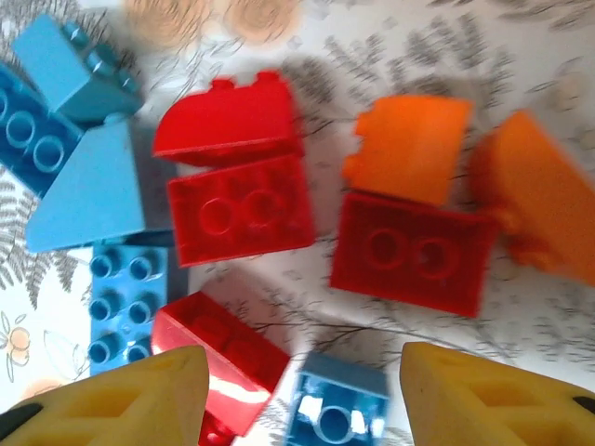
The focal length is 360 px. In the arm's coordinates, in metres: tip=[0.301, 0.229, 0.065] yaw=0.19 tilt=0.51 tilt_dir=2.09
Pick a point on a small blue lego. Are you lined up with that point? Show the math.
Small blue lego: pixel (335, 413)
Going straight down, the gripper lands at: (326, 317)
Gap right in the image ≈ 0.005 m
Gap up in the image ≈ -0.029 m
Image right, in the arm's axes = (cos(yaw), sin(yaw)) = (cos(0.19), sin(0.19)) = (0.982, 0.189)
Image up, in the arm's axes = (-sin(yaw), cos(yaw)) = (-0.189, 0.982)
Move = gap right · image right + gap up · image up = 0.005 · (0.982, 0.189) + (-0.029) · (-0.189, 0.982) = (0.010, -0.028) m
Target = tip + move = (0.301, 0.229) + (0.010, -0.028) = (0.311, 0.201) m
Length of the move = √(0.010² + (-0.028)²) = 0.030 m
Lined up (within 0.02 m)? 0.030 ≥ 0.02, so no
